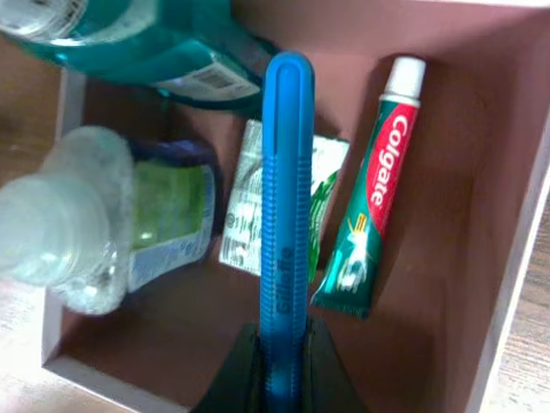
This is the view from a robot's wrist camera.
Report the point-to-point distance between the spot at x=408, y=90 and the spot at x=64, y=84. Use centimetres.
16.7 centimetres
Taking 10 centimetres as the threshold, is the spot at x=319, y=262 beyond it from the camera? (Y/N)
Y
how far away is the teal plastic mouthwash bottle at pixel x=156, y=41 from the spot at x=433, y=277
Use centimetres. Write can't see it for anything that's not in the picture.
18.5 centimetres
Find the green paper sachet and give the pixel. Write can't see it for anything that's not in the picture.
x=238, y=201
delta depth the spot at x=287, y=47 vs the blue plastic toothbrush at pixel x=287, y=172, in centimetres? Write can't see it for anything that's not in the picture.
14.8 centimetres
